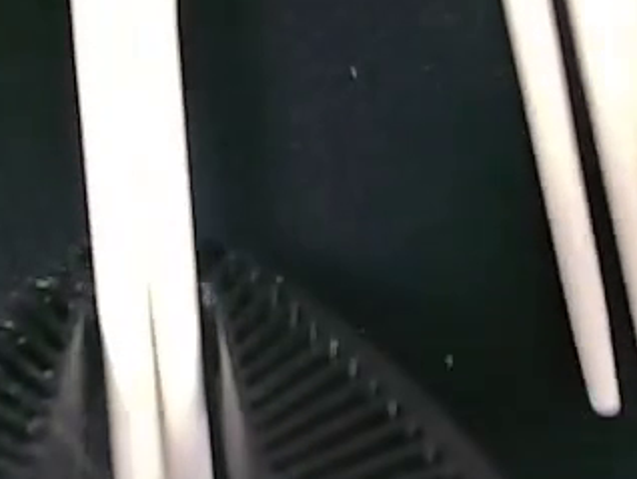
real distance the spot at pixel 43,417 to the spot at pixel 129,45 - 5.2 cm
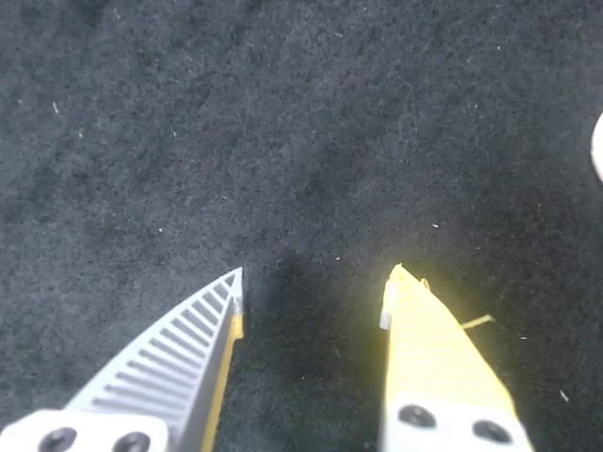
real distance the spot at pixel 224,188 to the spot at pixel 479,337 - 9.7 cm
